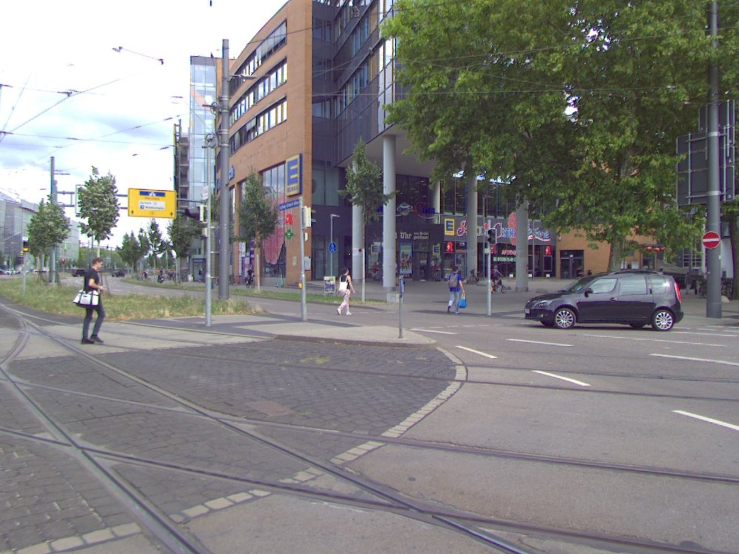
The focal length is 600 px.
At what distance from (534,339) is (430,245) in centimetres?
3730

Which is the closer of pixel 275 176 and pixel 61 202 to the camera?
pixel 61 202

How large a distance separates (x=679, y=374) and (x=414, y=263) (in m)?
47.7

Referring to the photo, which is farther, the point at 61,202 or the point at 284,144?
the point at 284,144

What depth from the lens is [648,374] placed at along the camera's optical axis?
29.9 ft

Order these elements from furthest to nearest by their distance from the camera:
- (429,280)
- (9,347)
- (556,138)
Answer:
(429,280)
(556,138)
(9,347)

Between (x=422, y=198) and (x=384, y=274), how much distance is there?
19267 mm

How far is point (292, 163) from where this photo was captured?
158ft

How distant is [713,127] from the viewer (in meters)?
23.0

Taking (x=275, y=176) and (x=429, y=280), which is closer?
(x=429, y=280)

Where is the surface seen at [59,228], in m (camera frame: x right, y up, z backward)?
(-19.72, 2.96, -36.61)

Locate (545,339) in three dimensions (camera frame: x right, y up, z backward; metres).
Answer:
(3.70, -1.27, -13.05)

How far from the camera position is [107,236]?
2890 centimetres

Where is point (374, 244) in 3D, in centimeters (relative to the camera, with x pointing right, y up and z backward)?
(38, 250, -4895)

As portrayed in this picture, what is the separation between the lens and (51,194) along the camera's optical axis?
37254mm

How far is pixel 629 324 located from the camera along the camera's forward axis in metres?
18.7

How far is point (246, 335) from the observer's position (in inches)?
527

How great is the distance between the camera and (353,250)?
46042mm

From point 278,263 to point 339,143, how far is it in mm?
11340

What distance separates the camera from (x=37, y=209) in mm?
36218

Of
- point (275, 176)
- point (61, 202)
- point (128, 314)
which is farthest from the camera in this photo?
point (275, 176)

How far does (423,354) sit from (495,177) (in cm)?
1686

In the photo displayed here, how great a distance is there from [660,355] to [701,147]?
71.7ft
